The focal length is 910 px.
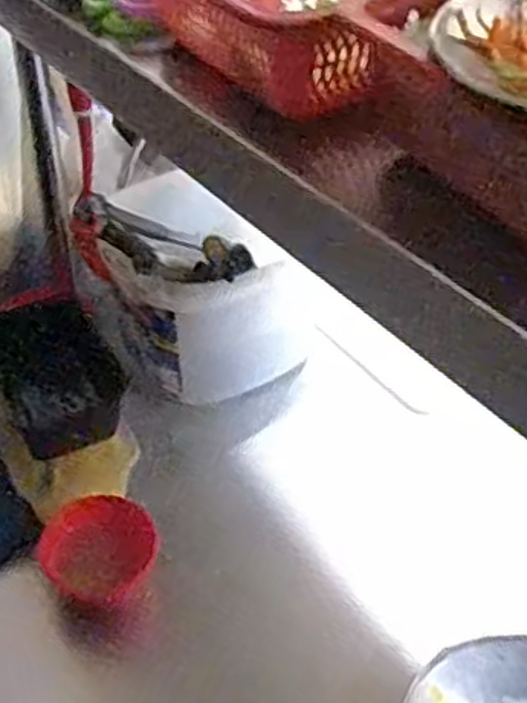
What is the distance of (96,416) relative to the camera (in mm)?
885

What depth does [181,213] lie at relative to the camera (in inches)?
41.84

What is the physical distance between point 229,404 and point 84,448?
18.8 centimetres

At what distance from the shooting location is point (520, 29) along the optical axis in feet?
1.40

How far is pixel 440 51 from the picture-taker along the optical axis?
1.319ft

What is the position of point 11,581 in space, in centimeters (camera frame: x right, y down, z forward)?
(-22.9, 20.5, 82.6)

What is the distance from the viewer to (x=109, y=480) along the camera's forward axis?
866 mm

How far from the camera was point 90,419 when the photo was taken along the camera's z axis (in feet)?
2.89

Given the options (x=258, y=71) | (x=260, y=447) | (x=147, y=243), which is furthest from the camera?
(x=260, y=447)

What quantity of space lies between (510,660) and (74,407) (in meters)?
0.43

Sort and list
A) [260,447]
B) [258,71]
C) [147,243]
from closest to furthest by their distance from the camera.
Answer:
1. [258,71]
2. [147,243]
3. [260,447]

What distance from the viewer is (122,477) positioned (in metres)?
0.87

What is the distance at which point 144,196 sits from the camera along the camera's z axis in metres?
1.04

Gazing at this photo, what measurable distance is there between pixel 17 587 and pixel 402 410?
461 mm

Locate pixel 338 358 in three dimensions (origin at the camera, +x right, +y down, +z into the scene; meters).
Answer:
(0.083, 0.005, 1.077)

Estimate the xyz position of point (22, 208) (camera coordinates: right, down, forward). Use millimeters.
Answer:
(-277, -163, 1004)

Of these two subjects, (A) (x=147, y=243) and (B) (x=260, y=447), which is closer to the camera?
(A) (x=147, y=243)

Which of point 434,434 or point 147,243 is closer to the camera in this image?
point 147,243

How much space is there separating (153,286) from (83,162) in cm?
22.4

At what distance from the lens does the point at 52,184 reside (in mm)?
947

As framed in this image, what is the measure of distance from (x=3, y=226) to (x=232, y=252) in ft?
0.99
